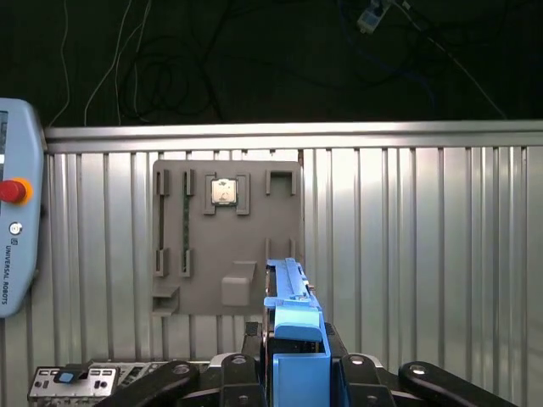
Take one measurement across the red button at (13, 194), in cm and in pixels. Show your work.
Physical size: about 2.8 cm
Edge pixels: (13, 181), (13, 203)
Apparent size = 203 - 181 = 22 px
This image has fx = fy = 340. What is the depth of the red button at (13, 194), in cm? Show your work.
Distance from the camera = focal length * physical size / apparent size = 340 * 2.8 / 22 = 43.3 cm
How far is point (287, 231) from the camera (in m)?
0.471
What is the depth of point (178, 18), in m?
1.308
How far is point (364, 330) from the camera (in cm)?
48.0
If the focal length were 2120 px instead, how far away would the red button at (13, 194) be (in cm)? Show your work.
Distance from the camera = focal length * physical size / apparent size = 2120 * 2.8 / 22 = 269.8 cm
